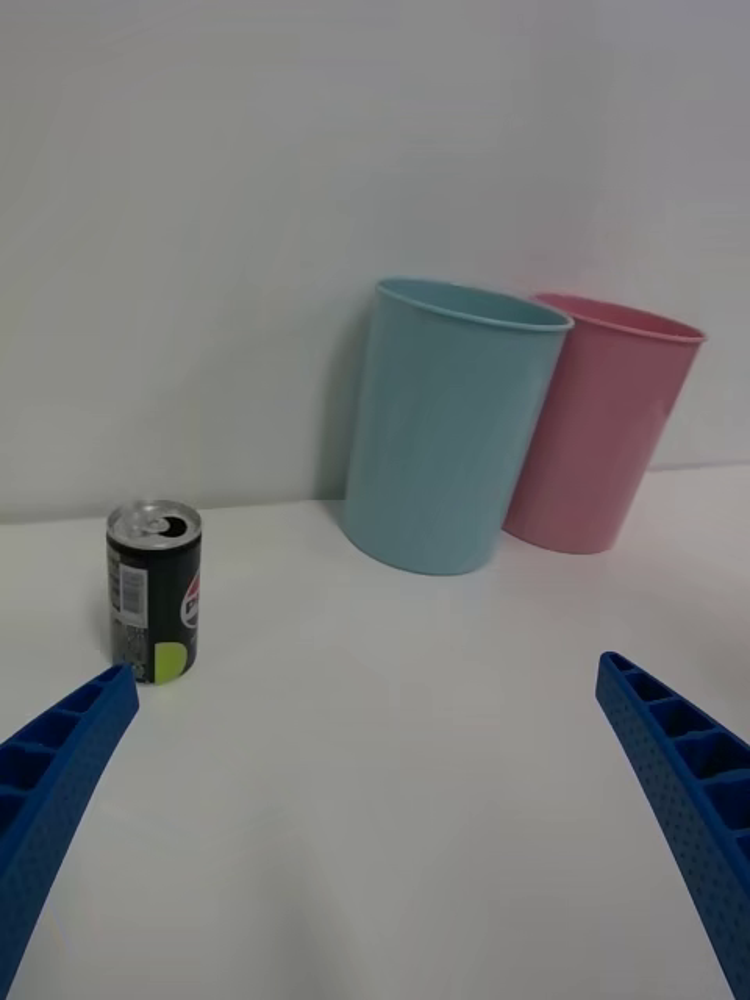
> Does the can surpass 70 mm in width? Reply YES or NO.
NO
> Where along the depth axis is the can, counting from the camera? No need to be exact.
about 343 mm
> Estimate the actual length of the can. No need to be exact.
about 111 mm
